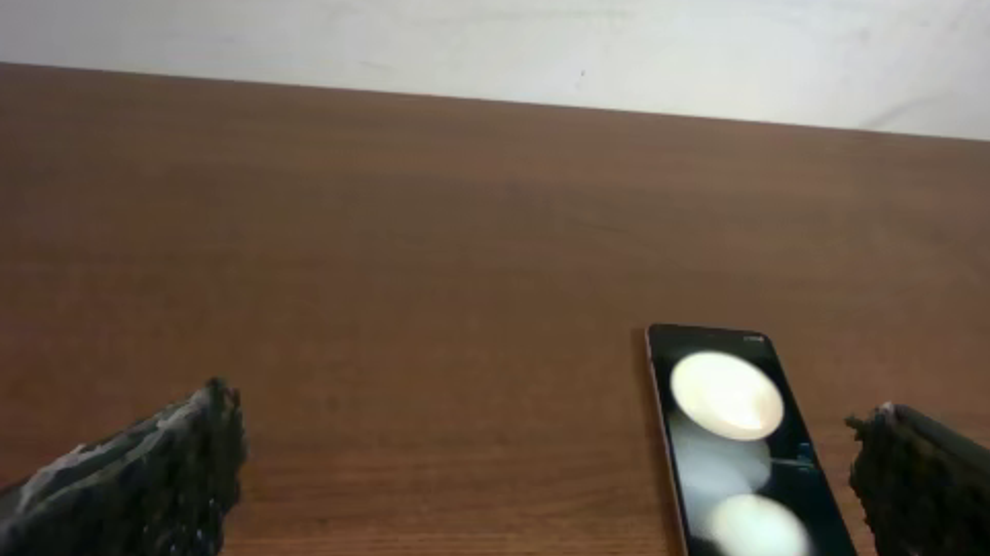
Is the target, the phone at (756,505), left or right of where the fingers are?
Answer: right
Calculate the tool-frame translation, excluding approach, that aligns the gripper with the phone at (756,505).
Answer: right: 0.082 metres, down: 0.167 metres
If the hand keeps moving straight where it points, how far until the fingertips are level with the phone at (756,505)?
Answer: 0.124 metres
